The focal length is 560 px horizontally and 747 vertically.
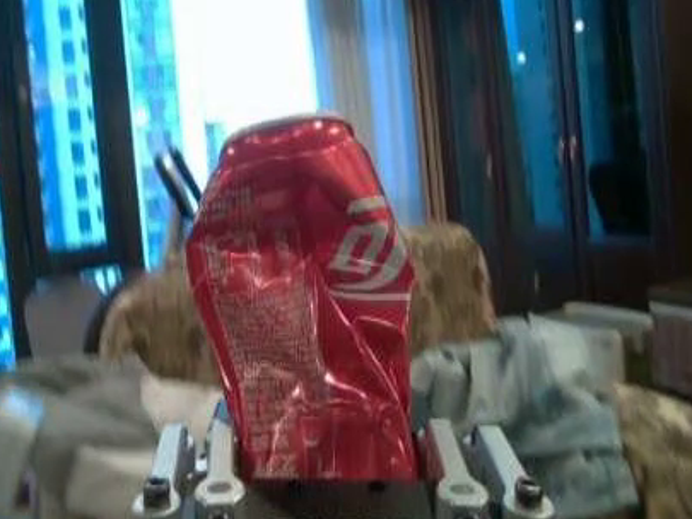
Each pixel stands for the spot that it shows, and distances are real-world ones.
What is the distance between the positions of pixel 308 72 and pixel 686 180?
2.00 metres

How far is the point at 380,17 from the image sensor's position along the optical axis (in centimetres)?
334.6

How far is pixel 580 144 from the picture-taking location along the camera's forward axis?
2.42m

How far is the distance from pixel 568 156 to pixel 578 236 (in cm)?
26.3

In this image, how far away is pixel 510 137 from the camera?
2.84 m

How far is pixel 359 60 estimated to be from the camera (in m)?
3.35

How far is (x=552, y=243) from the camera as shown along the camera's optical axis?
263.4 centimetres

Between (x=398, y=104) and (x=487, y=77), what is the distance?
2.014ft

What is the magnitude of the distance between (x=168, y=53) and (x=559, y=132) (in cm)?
201.7

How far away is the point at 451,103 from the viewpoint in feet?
10.63

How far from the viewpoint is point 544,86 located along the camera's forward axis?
257.3 centimetres

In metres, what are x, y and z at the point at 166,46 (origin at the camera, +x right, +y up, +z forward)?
(-0.995, 0.885, 2.959)

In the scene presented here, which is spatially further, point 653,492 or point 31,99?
point 31,99

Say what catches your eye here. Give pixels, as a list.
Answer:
- crushed can [308, 304]

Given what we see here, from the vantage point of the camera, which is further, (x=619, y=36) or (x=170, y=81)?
(x=170, y=81)

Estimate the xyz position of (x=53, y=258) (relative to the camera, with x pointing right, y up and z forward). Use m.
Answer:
(-1.507, 0.003, 2.724)

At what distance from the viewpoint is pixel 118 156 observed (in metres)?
2.83

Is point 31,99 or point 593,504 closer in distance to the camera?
point 593,504
